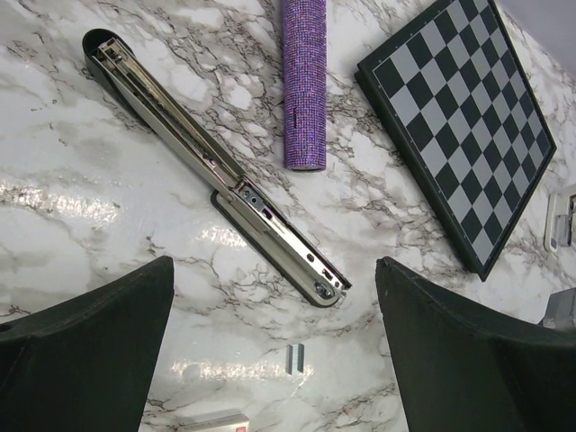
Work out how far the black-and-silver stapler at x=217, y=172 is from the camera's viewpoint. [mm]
273
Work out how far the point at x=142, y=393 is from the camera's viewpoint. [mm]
117
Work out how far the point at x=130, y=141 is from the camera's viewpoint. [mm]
264
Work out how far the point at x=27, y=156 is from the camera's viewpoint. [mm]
230
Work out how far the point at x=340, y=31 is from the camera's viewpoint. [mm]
381
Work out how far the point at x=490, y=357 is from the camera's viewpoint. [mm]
65
